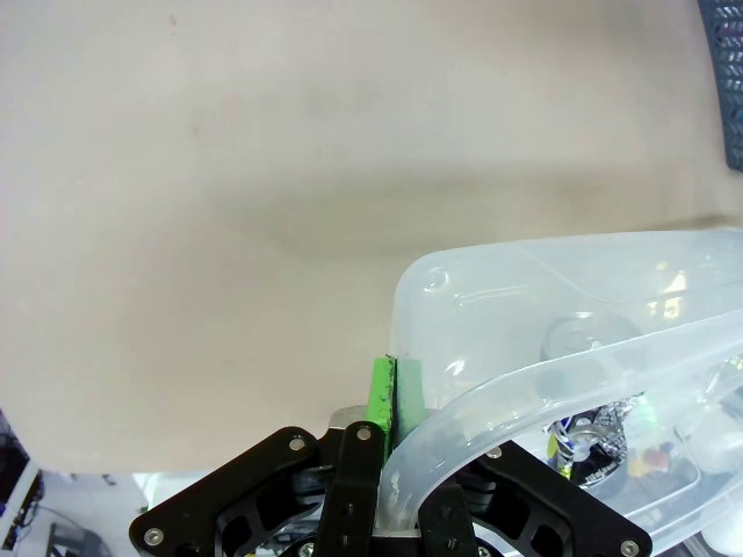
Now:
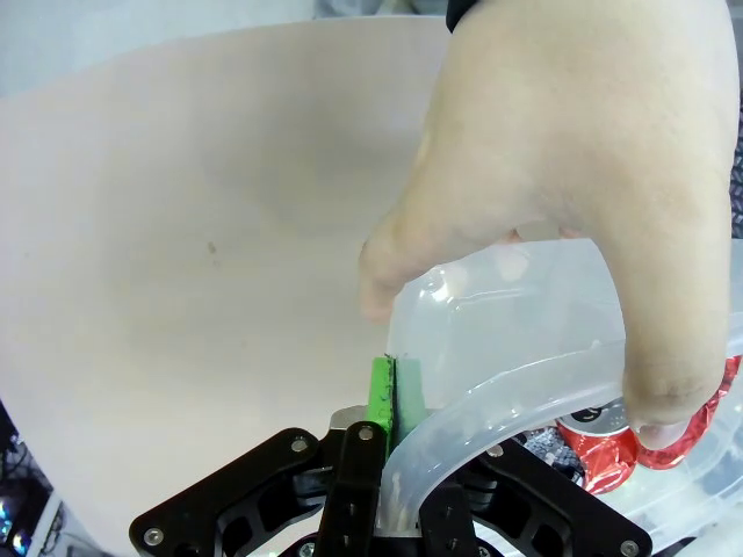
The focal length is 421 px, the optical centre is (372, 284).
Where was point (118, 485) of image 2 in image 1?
[47, 356]
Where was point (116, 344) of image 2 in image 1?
[57, 145]
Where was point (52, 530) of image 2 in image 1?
[31, 502]
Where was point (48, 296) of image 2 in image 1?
[0, 102]
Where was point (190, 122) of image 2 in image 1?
out of view
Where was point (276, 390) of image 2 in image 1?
[228, 193]
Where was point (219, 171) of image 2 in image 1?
out of view
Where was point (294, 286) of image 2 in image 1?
[255, 55]
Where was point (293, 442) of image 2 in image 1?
on the gripper
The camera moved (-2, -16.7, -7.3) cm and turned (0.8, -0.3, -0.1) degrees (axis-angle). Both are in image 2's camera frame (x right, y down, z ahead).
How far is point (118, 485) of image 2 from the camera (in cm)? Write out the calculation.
In image 1: (47, 356)
Lens distortion: too large to triangulate
Estimated depth ≈ 40.4 cm
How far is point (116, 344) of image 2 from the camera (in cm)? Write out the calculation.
In image 1: (57, 145)
Lens distortion: too large to triangulate
Estimated depth ≈ 33.9 cm
